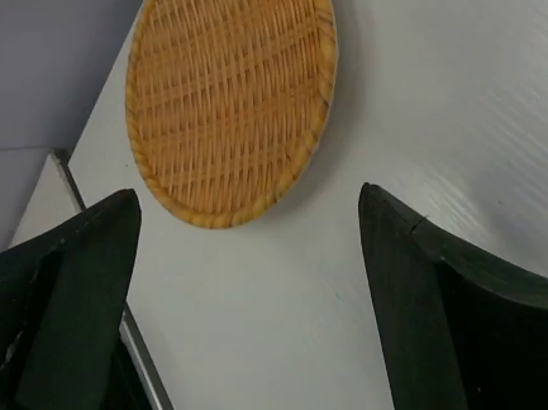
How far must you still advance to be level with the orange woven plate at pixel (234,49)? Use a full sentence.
Projected onto the approach axis, the distance from the fingertips to the orange woven plate at pixel (234,49) comes to 14.3 cm.
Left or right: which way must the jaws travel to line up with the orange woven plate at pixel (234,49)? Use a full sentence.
Relative to my fingers, the orange woven plate at pixel (234,49) is on my left.
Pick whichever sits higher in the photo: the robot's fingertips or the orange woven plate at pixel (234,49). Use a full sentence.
The orange woven plate at pixel (234,49) is higher in the photo.
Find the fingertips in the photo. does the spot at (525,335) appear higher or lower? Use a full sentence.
The spot at (525,335) is lower in the photo.
